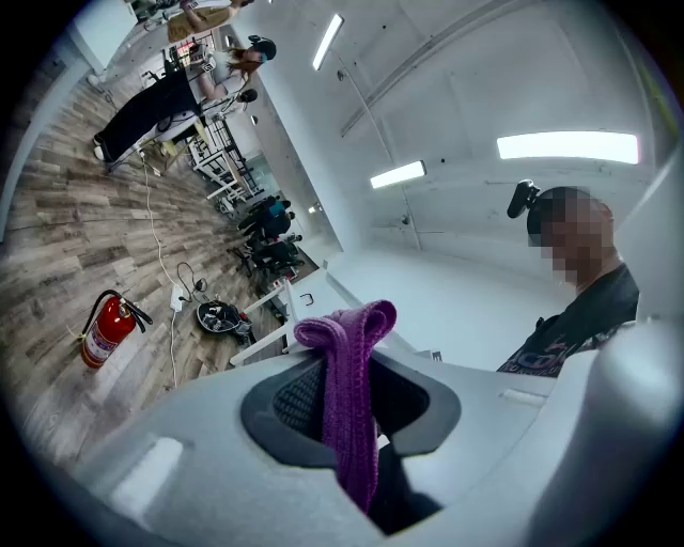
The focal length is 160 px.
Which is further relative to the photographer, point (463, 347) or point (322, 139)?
point (322, 139)

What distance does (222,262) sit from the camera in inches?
79.60

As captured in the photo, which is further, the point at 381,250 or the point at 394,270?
the point at 381,250

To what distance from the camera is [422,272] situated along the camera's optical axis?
2277mm

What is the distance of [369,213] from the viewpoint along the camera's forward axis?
396.0cm

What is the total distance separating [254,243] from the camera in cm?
259.4

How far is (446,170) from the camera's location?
185.1cm

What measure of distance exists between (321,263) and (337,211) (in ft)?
4.696

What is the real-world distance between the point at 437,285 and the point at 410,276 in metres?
0.467

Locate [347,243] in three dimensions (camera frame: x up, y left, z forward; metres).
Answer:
(0.659, -0.104, 4.021)

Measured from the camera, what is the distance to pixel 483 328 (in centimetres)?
118.2

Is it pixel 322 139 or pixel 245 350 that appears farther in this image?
pixel 322 139

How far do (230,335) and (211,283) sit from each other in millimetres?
631

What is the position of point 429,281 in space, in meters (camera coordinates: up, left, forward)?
(-0.169, -1.166, 2.058)

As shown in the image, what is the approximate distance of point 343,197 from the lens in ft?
12.284

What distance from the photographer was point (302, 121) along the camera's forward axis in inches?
113.59

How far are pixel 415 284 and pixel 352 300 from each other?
1.026 m
